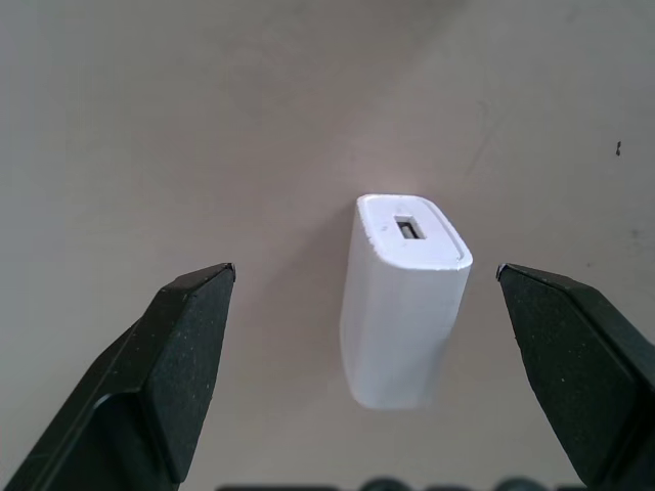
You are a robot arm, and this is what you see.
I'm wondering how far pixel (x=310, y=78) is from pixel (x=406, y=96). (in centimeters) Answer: Approximately 2.7 cm
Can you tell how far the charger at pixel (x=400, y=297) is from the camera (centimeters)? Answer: Approximately 9.3 cm
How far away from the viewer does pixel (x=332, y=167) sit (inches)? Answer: Approximately 4.7 in
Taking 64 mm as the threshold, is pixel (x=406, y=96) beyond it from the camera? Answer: Yep
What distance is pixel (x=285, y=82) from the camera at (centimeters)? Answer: Approximately 10.9 cm
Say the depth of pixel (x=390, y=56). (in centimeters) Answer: Approximately 10.6 cm
